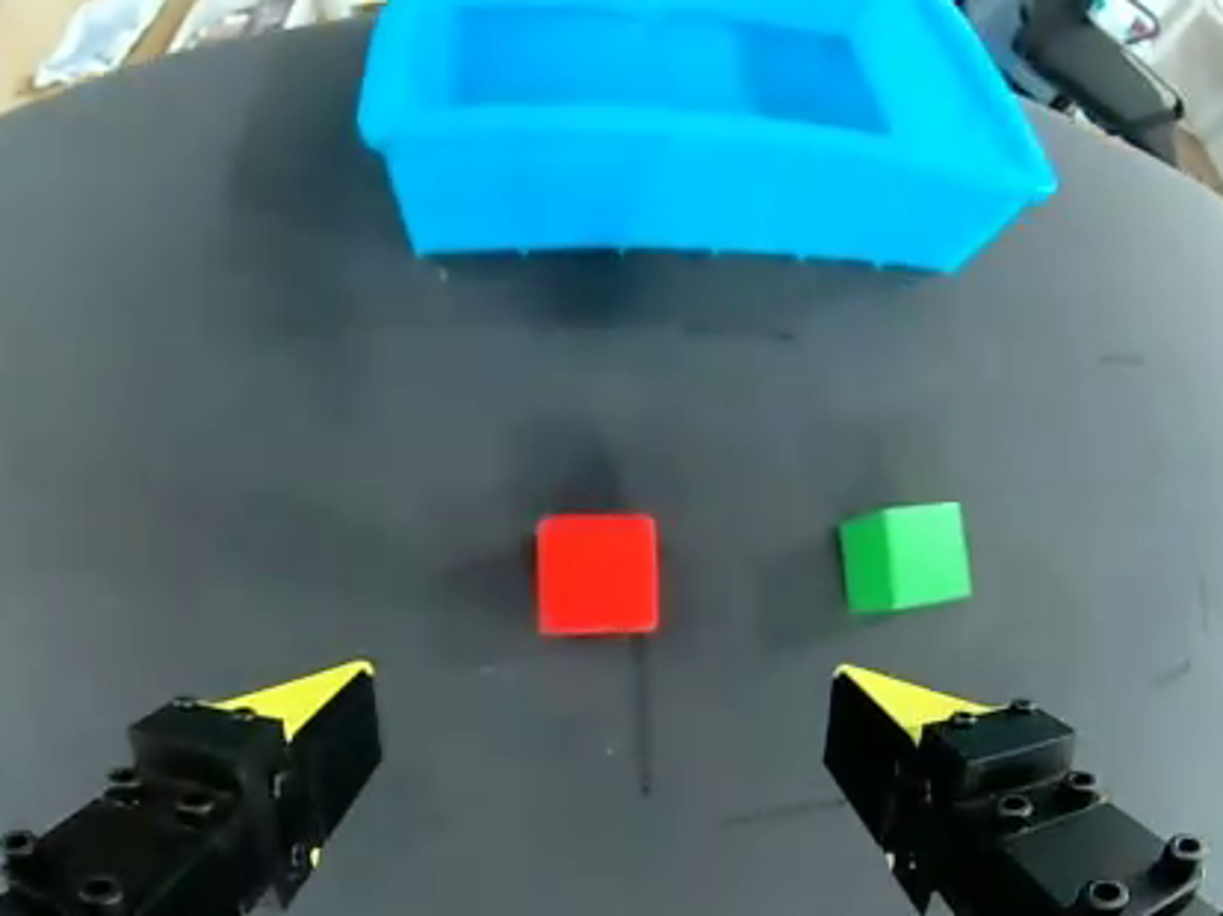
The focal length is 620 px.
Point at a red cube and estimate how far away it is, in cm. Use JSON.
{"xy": [598, 574], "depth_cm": 15.6}
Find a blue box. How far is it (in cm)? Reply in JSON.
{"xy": [680, 211], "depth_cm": 19.3}
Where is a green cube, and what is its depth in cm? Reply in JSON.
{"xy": [905, 559], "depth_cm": 16.6}
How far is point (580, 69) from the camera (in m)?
0.239
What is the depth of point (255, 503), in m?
0.179
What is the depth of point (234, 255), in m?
0.203
